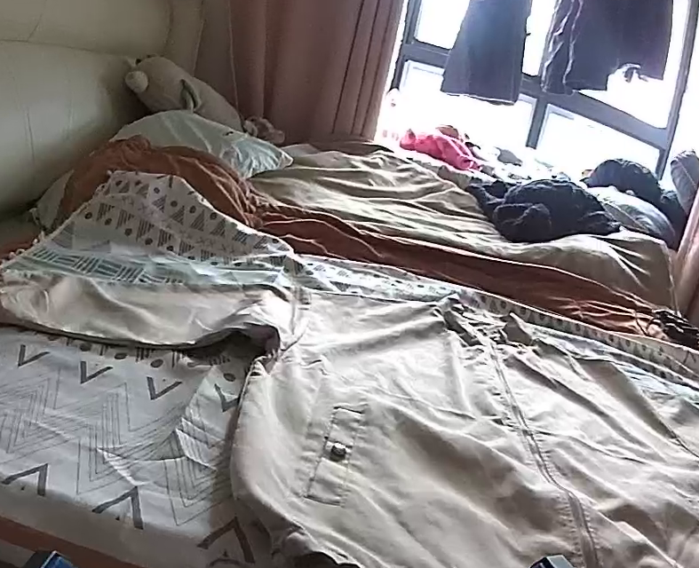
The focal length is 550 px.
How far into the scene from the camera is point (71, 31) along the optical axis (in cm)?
111.4

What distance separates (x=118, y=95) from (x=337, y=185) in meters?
0.646

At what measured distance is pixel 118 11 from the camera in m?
1.309

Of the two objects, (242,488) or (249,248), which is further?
(249,248)

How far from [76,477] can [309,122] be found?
1664 millimetres

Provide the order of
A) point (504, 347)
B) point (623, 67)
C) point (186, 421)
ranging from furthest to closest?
point (623, 67)
point (504, 347)
point (186, 421)

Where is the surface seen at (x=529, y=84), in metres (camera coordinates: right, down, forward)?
(0.894, -1.019, 2.506)

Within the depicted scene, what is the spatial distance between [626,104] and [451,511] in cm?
277.3

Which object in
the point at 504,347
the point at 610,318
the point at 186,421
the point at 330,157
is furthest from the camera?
the point at 330,157

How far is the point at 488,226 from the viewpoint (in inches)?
62.93

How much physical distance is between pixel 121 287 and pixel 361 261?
529mm

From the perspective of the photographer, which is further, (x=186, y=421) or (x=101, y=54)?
(x=101, y=54)

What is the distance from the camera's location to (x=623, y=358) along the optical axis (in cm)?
100.1

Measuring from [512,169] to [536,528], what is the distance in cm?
194.1

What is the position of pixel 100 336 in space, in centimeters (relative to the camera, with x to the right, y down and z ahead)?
(-28.3, 5.3, 58.1)

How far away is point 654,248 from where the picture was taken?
1.497 metres

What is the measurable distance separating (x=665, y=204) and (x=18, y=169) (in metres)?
2.186

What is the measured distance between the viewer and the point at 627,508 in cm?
48.2

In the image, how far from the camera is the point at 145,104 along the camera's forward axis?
143.3 centimetres

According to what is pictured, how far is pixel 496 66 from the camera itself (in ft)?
7.009

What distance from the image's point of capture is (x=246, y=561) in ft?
1.059

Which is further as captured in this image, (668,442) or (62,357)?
(668,442)

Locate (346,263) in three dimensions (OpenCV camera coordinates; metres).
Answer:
(-0.005, -0.042, 1.093)
